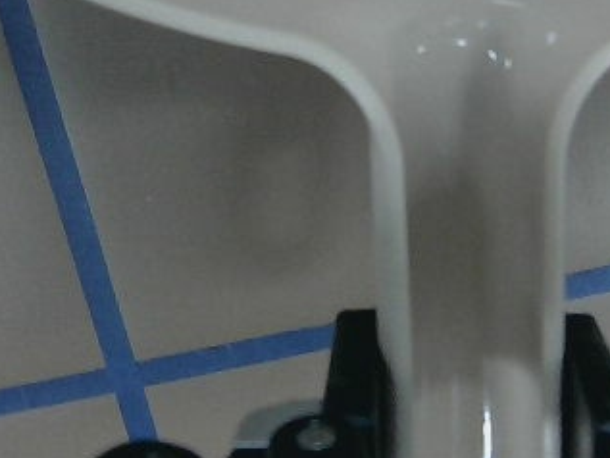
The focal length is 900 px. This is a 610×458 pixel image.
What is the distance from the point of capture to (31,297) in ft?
1.027

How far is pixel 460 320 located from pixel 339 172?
0.154 metres

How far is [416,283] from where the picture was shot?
0.470 feet

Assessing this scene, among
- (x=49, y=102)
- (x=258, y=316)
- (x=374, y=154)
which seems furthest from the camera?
(x=258, y=316)

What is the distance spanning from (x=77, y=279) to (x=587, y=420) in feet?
0.707

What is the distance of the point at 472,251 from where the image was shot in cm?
14.5

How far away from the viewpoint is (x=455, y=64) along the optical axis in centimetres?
14.5

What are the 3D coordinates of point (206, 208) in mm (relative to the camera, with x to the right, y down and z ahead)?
(-32, -7, 301)

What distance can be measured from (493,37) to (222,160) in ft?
0.532

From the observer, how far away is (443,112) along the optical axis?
0.144 m

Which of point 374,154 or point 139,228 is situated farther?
point 139,228

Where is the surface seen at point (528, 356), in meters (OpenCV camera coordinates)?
(0.035, 0.020, 0.141)

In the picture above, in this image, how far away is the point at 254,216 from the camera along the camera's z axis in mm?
302

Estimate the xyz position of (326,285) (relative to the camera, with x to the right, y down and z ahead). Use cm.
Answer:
(0.7, 1.9, 30.9)

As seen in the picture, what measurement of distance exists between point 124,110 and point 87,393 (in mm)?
101

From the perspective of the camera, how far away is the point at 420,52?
0.145 metres

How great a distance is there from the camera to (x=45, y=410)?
0.327 metres

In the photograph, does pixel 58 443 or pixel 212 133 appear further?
pixel 58 443

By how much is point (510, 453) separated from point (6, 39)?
0.209 metres

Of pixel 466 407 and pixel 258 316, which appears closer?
pixel 466 407

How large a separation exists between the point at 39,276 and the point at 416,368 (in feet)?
0.645

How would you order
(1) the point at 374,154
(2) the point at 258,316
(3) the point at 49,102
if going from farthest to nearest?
(2) the point at 258,316 > (3) the point at 49,102 > (1) the point at 374,154

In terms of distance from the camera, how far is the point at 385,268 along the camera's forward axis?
138 millimetres
